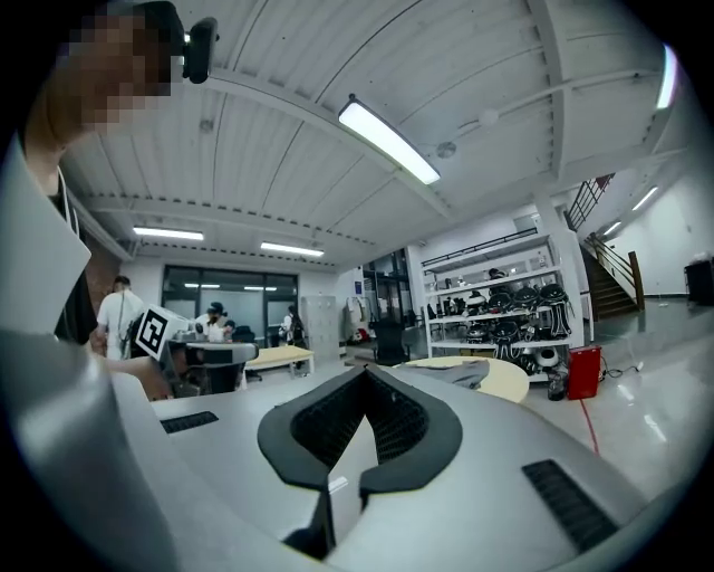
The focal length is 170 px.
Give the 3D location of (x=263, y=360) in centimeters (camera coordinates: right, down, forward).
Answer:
(-122.6, 88.9, 179.0)

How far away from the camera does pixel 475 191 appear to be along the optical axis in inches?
85.49

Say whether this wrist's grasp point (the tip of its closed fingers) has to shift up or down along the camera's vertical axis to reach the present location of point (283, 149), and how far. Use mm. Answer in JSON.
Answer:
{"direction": "up", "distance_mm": 1470}

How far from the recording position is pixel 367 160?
5.442ft

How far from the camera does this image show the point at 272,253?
3.898 meters

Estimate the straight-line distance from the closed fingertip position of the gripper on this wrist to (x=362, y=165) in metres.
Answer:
2.187

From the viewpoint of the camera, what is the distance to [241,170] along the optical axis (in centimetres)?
147.3

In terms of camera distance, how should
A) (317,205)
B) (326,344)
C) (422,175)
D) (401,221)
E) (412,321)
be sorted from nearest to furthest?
(422,175) → (317,205) → (401,221) → (326,344) → (412,321)

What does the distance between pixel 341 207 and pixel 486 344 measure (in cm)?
284.2

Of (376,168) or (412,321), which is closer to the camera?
(376,168)

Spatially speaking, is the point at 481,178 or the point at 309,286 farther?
the point at 309,286

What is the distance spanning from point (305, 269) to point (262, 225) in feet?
7.994

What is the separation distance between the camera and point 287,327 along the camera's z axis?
391.6 centimetres

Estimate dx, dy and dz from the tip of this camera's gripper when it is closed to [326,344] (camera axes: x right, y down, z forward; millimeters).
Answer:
(-1006, 1467, 4179)

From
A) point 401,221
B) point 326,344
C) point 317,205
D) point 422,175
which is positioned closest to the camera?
point 422,175

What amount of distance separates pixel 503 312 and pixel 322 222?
306.0 centimetres

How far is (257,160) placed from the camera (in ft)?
4.627

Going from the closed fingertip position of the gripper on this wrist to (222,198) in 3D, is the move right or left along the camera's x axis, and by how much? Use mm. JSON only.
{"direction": "left", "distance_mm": 1981}

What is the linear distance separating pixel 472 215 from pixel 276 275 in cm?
482.9

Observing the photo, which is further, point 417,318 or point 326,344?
point 417,318

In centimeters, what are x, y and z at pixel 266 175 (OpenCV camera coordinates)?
(-118.4, -133.5, 165.2)

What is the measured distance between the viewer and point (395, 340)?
287.5cm

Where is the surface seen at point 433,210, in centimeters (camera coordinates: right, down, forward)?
(120.8, -134.7, 271.5)

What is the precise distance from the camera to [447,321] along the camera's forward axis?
7.497 feet

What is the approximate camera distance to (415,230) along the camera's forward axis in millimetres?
3259

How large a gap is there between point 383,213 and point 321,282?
2.999m

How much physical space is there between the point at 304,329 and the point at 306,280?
140.1 centimetres
